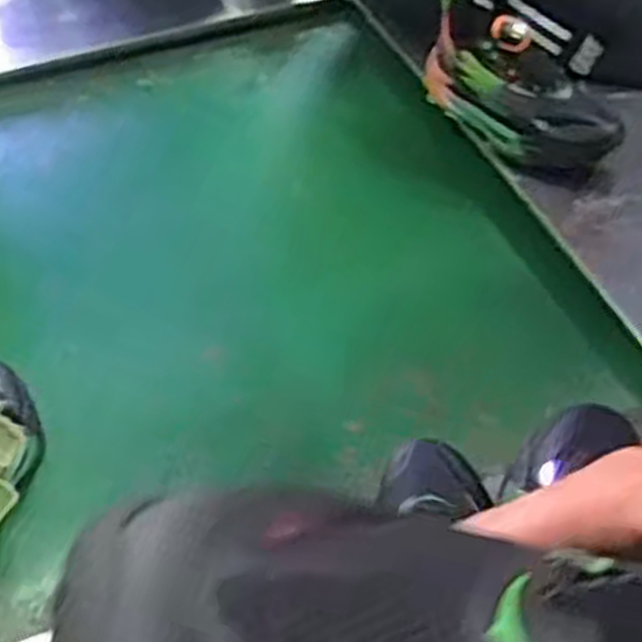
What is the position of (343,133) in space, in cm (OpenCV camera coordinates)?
(2.6, -22.2, 120.8)

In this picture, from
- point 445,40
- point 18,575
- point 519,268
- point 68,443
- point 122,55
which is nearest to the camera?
point 18,575

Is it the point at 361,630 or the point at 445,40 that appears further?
the point at 445,40

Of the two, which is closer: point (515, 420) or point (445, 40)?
point (515, 420)

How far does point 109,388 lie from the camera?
1016 mm

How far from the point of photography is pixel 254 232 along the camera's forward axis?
1135 mm

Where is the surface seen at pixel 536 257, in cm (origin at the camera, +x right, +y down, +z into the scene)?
(22.5, -6.6, 107.5)

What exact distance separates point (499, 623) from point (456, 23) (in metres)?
1.129

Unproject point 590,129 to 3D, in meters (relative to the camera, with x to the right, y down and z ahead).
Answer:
(0.297, -0.211, 1.135)

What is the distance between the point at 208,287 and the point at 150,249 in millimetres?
94

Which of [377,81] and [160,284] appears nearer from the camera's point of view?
[160,284]

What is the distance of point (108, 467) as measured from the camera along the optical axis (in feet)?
3.043

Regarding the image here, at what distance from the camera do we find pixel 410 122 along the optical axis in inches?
47.80

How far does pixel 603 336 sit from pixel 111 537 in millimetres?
885

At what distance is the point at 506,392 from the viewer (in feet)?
3.289

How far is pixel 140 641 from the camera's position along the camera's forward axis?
0.180 m

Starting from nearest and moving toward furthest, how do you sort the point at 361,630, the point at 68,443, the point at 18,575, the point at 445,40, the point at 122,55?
the point at 361,630 < the point at 18,575 < the point at 68,443 < the point at 445,40 < the point at 122,55

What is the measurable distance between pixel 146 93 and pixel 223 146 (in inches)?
6.56

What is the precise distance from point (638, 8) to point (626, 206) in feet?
1.082

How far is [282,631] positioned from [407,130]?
106.8 centimetres

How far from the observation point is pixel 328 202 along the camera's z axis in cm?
115.1

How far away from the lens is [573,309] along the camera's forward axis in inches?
40.83

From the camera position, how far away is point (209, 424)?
3.275 feet
